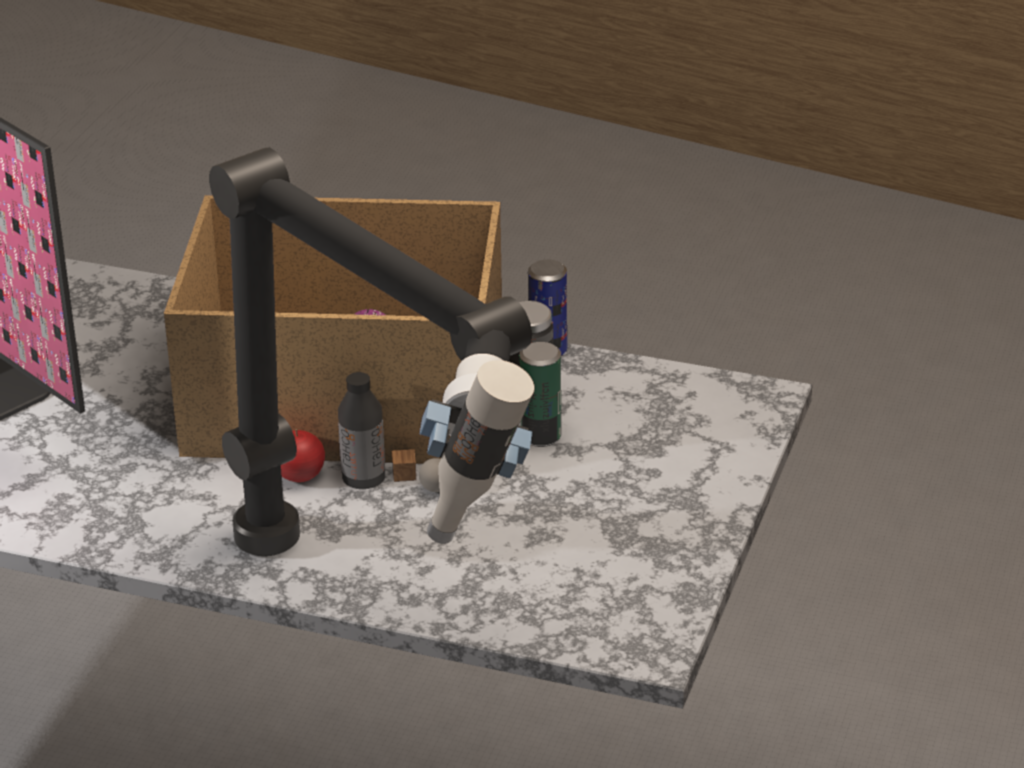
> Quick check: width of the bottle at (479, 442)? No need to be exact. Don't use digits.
six centimetres
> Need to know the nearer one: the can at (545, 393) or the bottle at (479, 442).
the bottle
